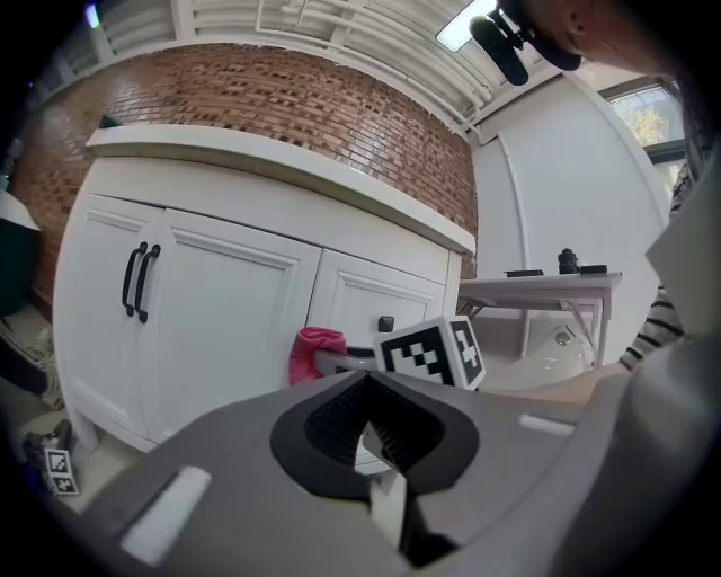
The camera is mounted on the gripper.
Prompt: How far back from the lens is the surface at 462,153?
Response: 1229 millimeters.

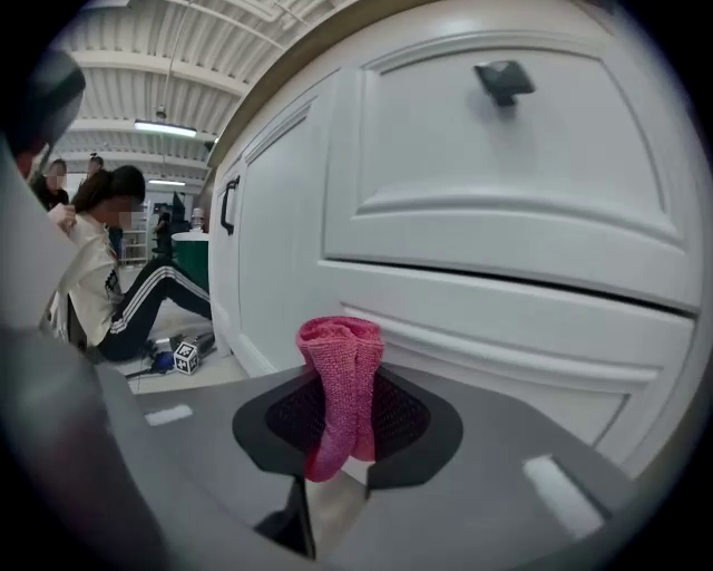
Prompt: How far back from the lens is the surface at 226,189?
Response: 291 millimeters.

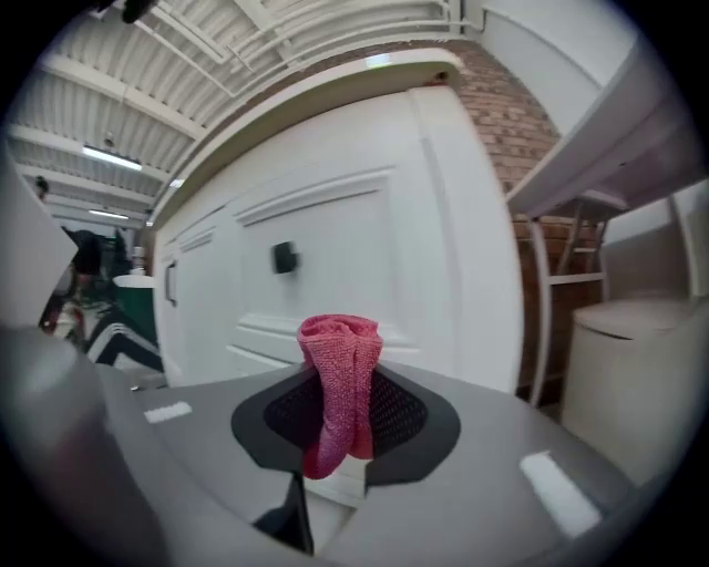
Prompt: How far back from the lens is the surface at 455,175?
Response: 118 millimeters.

